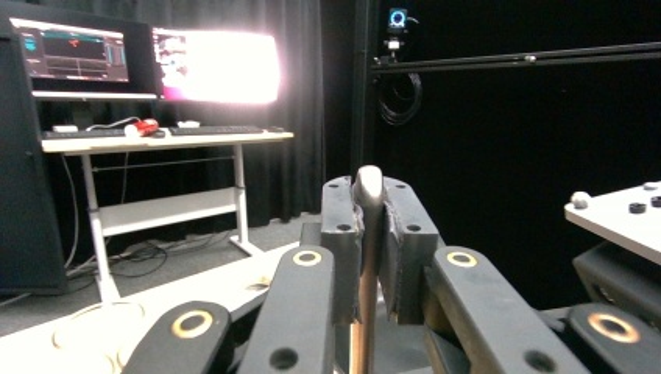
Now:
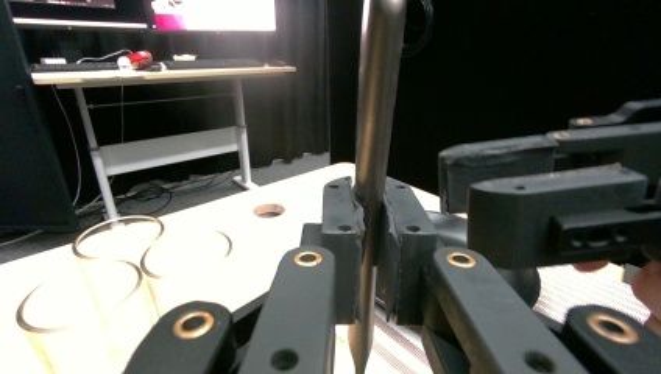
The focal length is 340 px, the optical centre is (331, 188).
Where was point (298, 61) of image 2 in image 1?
[297, 127]
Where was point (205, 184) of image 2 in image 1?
[201, 244]
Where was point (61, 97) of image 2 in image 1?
[68, 162]
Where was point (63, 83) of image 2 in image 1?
[71, 150]
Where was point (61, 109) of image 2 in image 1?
[67, 173]
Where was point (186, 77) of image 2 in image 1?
[188, 143]
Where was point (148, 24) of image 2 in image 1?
[157, 95]
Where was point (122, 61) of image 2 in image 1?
[129, 129]
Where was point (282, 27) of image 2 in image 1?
[283, 97]
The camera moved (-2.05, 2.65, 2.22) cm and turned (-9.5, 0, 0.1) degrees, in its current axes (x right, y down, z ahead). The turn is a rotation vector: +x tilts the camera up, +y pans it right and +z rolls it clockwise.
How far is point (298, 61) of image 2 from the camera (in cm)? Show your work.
In image 1: (297, 127)
Lens distortion: small
Corrected for the turn = (297, 127) rotated by (9.5, 0, -0.1) degrees = (295, 67)
Shift in y = 67 - 61 = 6 px, too small to triangulate
Estimated depth ≈ 238.0 cm
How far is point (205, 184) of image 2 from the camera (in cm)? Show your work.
In image 1: (201, 244)
Lens distortion: small
Corrected for the turn = (201, 244) rotated by (9.5, 0, -0.1) degrees = (203, 187)
Shift in y = 187 - 184 = 3 px, too small to triangulate
Estimated depth ≈ 213.4 cm
